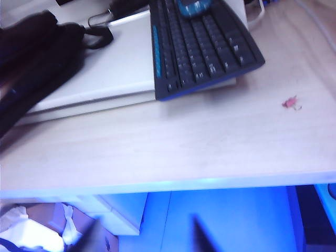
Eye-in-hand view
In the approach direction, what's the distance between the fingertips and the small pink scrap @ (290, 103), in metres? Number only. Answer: 0.232
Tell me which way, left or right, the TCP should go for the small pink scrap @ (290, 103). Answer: right
